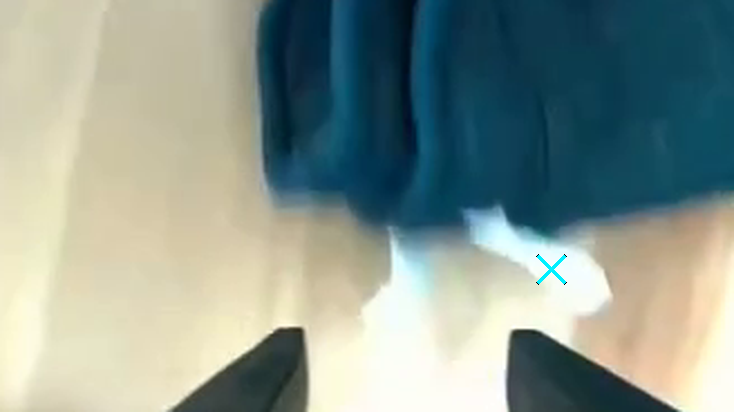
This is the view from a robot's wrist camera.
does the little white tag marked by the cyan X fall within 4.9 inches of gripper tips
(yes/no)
Yes
